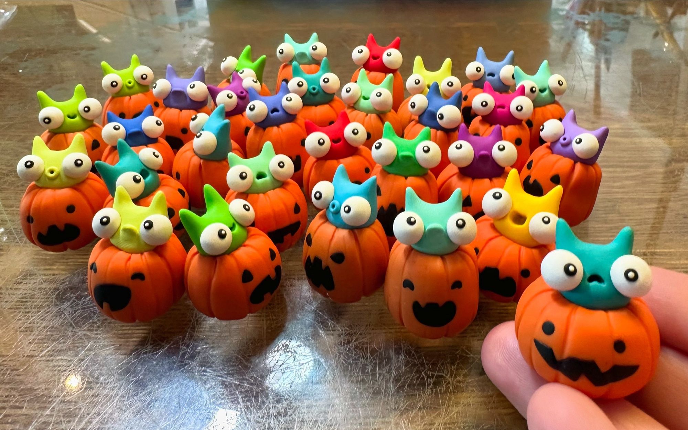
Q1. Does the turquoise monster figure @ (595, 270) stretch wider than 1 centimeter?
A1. Yes.

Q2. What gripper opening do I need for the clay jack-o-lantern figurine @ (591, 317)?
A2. 3.2 centimeters.

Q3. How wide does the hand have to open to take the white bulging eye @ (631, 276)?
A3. 1.0 centimeters.

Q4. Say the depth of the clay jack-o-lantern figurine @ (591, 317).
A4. 17.8 centimeters.

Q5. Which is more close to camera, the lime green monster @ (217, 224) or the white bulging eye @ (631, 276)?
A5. The white bulging eye.

